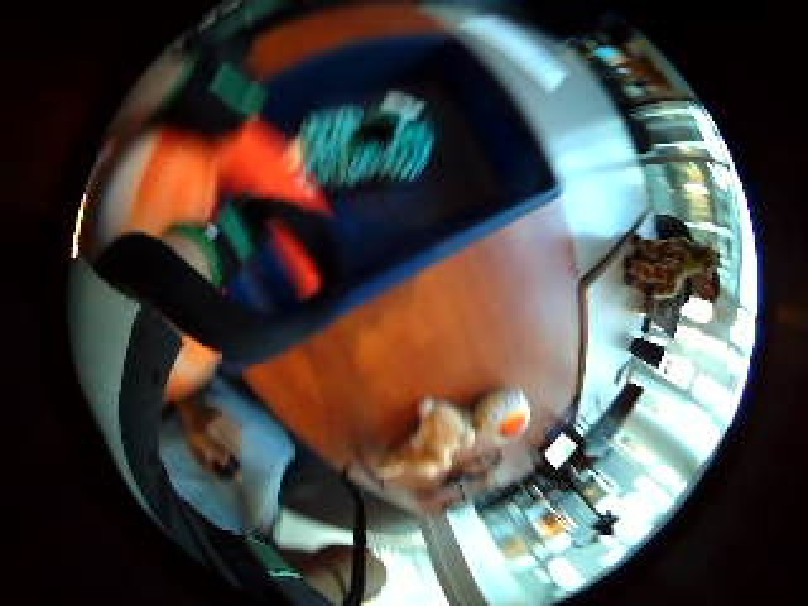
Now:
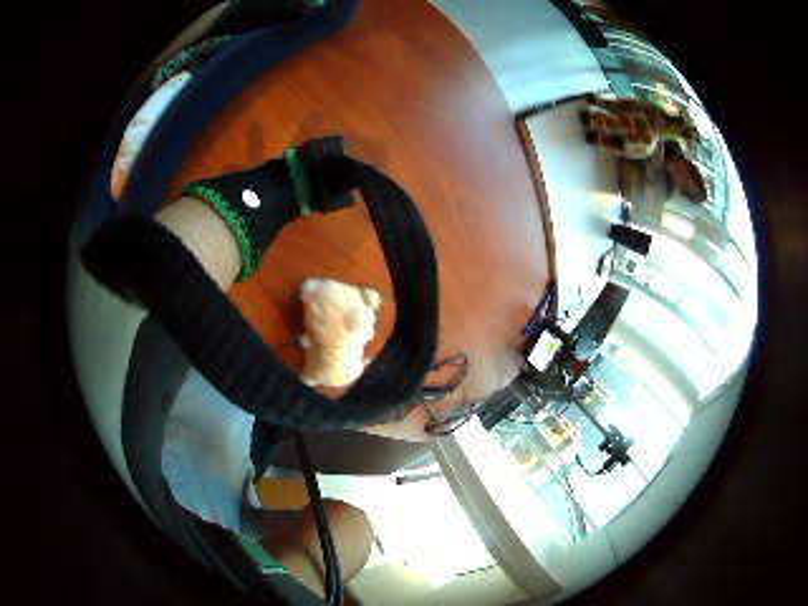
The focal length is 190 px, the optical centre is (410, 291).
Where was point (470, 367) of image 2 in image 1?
[502, 460]
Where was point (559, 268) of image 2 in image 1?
[584, 386]
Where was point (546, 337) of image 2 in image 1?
[564, 439]
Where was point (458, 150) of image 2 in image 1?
[541, 319]
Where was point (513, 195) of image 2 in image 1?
[565, 343]
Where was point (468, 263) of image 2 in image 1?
[525, 391]
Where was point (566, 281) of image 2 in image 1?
[588, 395]
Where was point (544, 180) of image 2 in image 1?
[587, 331]
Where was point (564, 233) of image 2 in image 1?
[593, 362]
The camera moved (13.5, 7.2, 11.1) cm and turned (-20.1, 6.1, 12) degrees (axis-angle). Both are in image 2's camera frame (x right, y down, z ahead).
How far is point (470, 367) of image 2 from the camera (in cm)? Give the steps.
In image 1: (502, 460)
Lens distortion: too large to triangulate
Estimated depth ≈ 44.0 cm
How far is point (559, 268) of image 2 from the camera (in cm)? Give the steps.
In image 1: (584, 386)
Lens distortion: too large to triangulate
Estimated depth ≈ 37.2 cm
